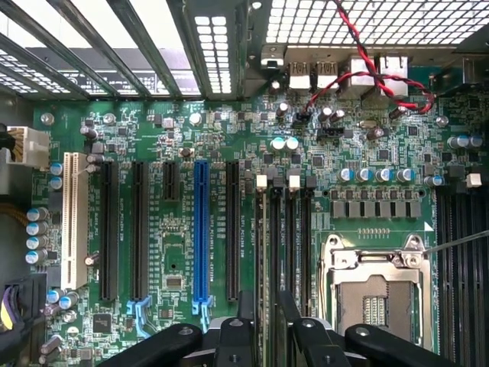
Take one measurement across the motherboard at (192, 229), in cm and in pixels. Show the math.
True span: about 26.8 cm
Edge pixels: (34, 229), (435, 229)
Span in the image = 435 - 34 = 401 px
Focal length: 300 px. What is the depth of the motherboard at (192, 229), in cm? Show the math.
Depth = focal length * true span / span in the image = 300 * 26.8 / 401 = 20.0 cm
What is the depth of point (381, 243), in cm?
20.4
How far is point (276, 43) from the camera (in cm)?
17.1
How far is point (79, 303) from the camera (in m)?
0.199
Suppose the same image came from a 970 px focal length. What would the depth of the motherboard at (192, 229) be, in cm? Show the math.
Depth = focal length * true span / span in the image = 970 * 26.8 / 401 = 64.8 cm
